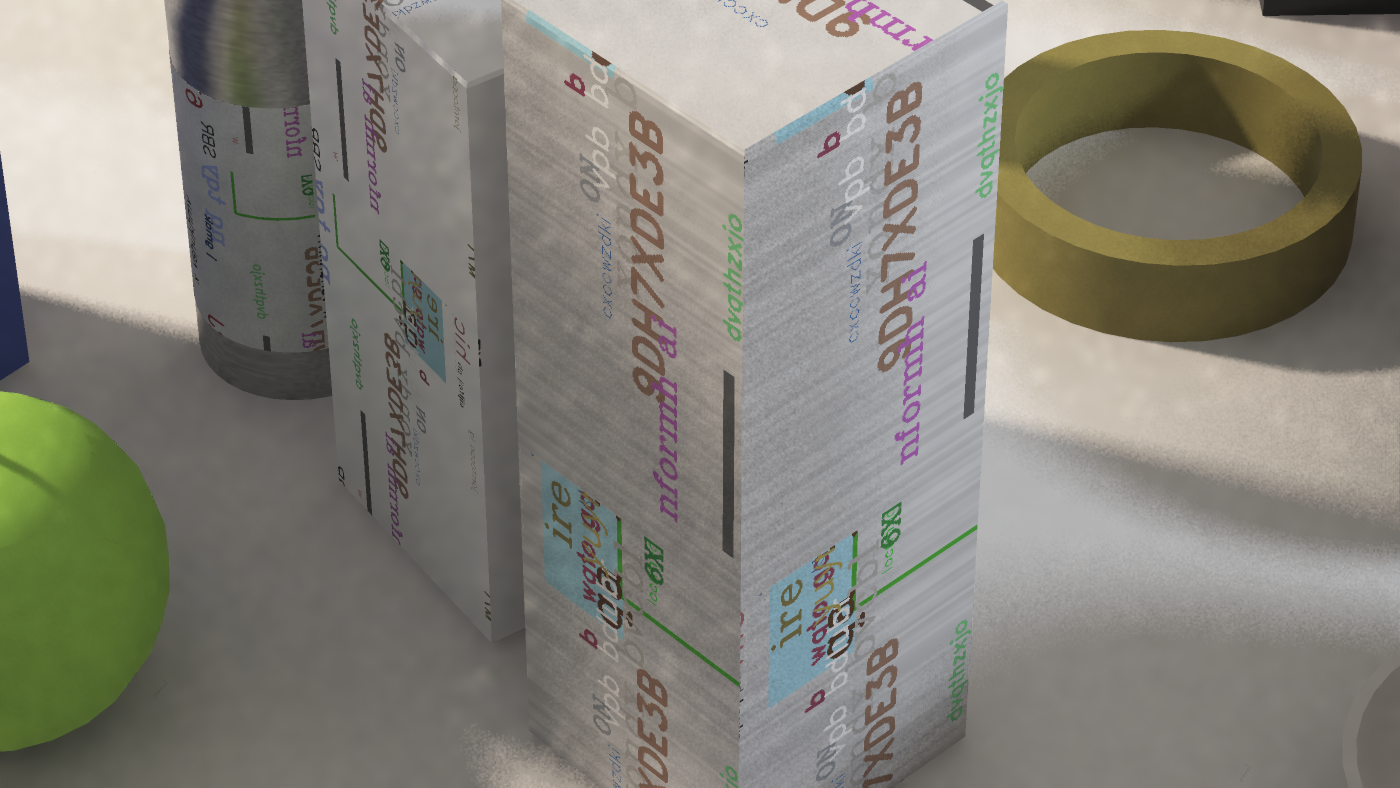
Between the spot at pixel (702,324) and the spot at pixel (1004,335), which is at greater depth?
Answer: the spot at pixel (1004,335)
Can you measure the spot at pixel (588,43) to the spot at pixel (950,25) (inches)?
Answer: 2.7 in
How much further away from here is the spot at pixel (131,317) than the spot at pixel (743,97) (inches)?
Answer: 10.3 in
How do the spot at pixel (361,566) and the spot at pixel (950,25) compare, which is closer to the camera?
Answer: the spot at pixel (950,25)
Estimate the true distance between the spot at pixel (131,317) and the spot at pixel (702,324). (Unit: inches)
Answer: 10.8 in
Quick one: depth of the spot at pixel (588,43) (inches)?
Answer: 30.6 in
